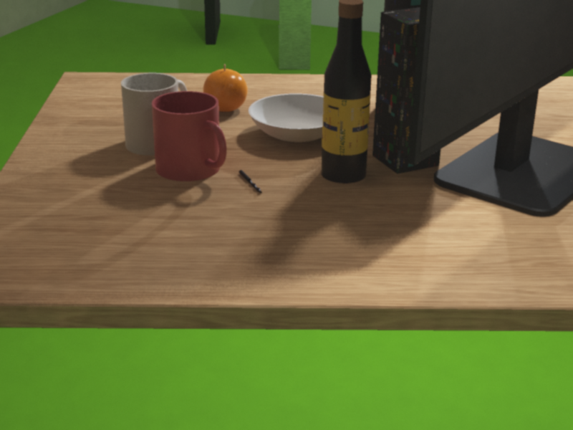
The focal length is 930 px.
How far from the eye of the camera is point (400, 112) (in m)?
1.200

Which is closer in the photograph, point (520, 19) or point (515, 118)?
point (520, 19)

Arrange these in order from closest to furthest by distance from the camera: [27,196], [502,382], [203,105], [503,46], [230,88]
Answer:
[503,46], [27,196], [203,105], [230,88], [502,382]

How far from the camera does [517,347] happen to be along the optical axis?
2305mm

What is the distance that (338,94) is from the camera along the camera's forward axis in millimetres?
1157

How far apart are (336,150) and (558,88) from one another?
544mm

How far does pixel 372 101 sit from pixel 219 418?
0.898m

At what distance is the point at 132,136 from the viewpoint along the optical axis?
1.278 m

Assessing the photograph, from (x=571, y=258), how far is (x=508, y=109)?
0.241 meters

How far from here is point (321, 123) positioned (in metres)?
1.377

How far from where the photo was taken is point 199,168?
3.957ft

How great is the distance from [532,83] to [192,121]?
1.414 ft

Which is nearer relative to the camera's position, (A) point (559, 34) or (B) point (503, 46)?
(B) point (503, 46)

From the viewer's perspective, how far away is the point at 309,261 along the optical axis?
102.8cm

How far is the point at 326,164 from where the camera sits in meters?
1.210

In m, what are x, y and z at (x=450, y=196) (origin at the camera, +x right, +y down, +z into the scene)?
(0.209, -0.023, 1.178)

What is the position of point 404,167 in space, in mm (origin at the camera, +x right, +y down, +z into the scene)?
(157, -64, 1237)

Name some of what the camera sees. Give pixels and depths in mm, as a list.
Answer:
- bowl (289,116): 1395 mm
- mug (188,135): 1181 mm
- bottle (347,101): 1158 mm
